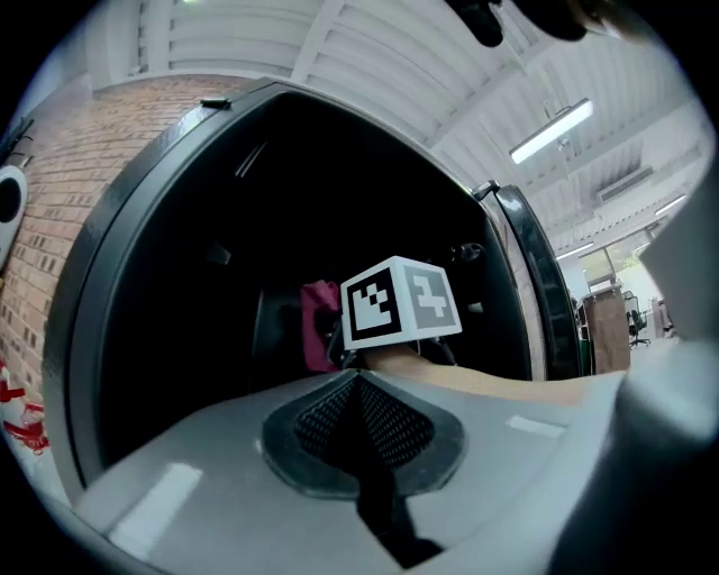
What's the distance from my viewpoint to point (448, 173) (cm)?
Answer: 19.0 cm
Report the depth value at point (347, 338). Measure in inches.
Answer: 5.7 in
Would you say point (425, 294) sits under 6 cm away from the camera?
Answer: No
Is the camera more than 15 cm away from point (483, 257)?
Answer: Yes
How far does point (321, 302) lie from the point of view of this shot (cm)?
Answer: 26.0 cm
